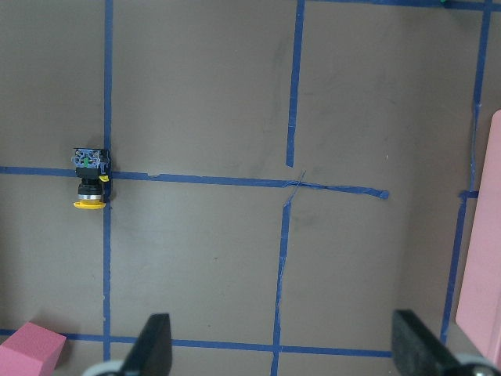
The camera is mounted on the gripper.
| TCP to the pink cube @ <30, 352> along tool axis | 28.2 cm. |
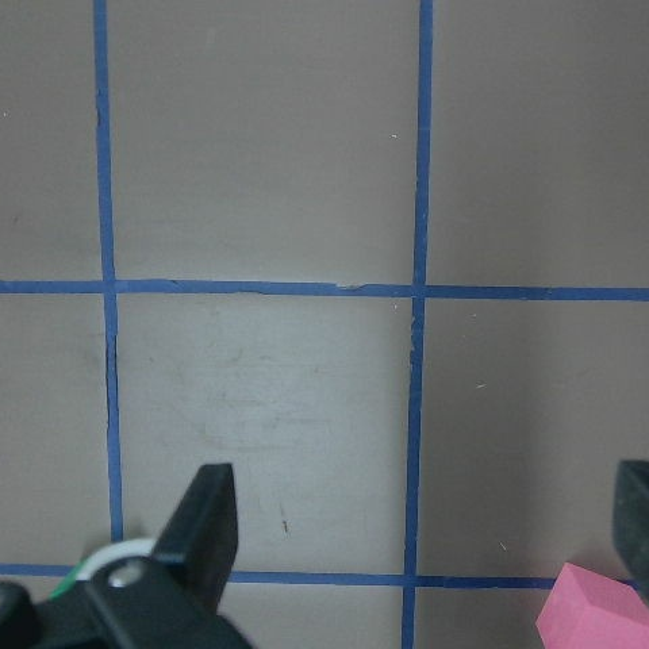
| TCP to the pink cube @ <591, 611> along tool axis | 25.2 cm. |
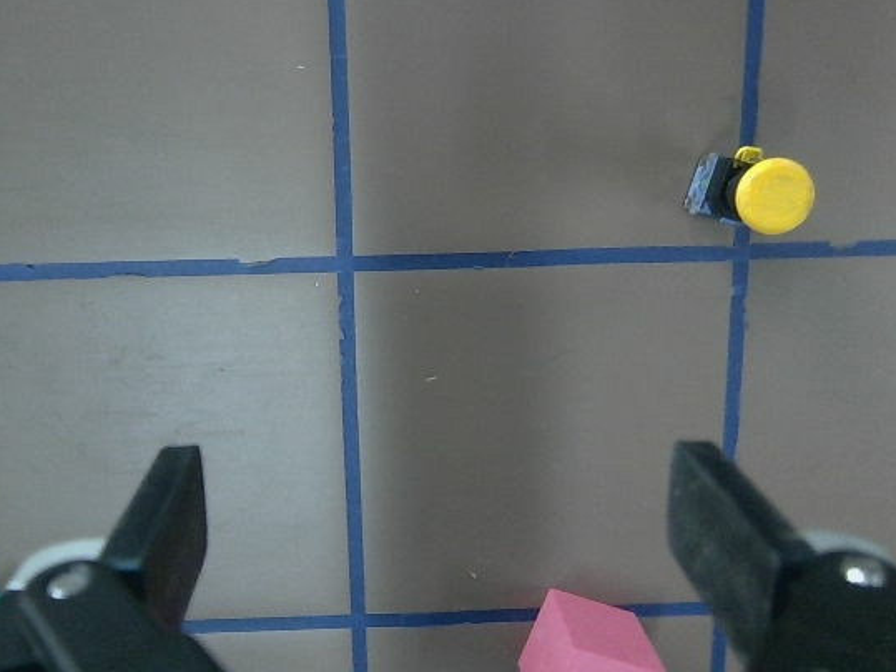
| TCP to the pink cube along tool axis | 25.8 cm. |
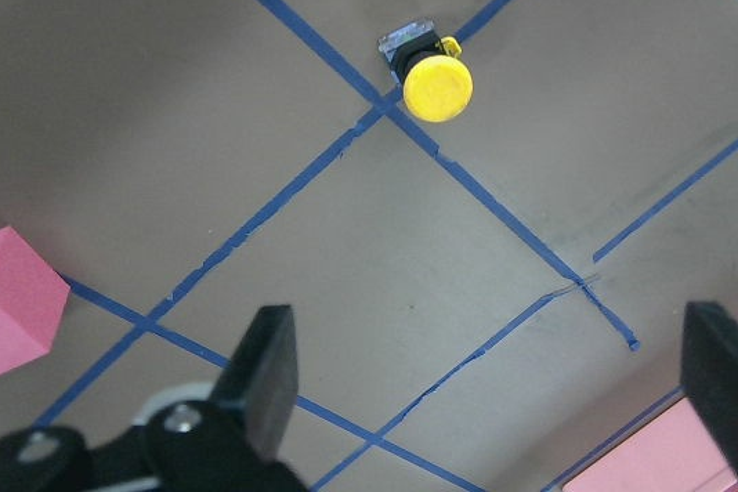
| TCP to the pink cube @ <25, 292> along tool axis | 20.7 cm. |
